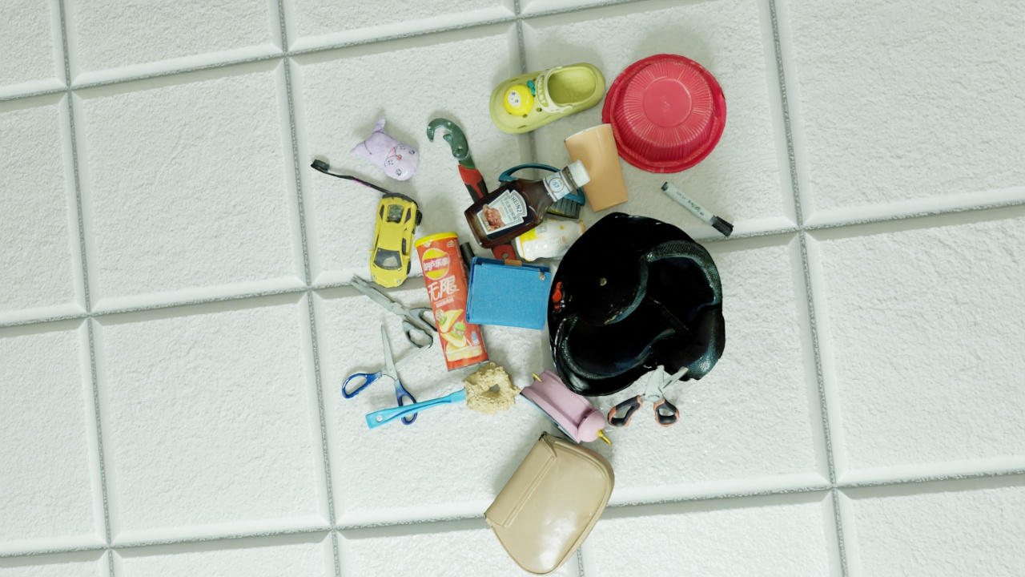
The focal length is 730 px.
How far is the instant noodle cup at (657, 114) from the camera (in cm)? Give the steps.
Opposite edges: (602, 114), (726, 114)
Actual size across the view ~ 19.4 cm
Size in the image = 726 - 602 = 124 px
Depth = focal length * actual size / size in the image = 730 * 19.4 / 124 = 114.2 cm
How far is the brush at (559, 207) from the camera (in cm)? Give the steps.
Opposite edges: (506, 170), (578, 217)
Actual size across the view ~ 13.7 cm
Size in the image = sqrt((578 - 506)**2 + (217 - 170)**2) = 86 px
Depth = focal length * actual size / size in the image = 730 * 13.7 / 86 = 116.3 cm
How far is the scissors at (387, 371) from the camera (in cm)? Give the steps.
Opposite edges: (386, 330), (343, 396)
Actual size across the view ~ 12.9 cm
Size in the image = sqrt((386 - 343)**2 + (396 - 330)**2) = 79 px
Depth = focal length * actual size / size in the image = 730 * 12.9 / 79 = 119.2 cm
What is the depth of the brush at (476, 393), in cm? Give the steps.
Opposite edges: (369, 428), (505, 371)
Actual size across the view ~ 23.5 cm
Size in the image = sqrt((505 - 369)**2 + (428 - 371)**2) = 147 px
Depth = focal length * actual size / size in the image = 730 * 23.5 / 147 = 116.7 cm
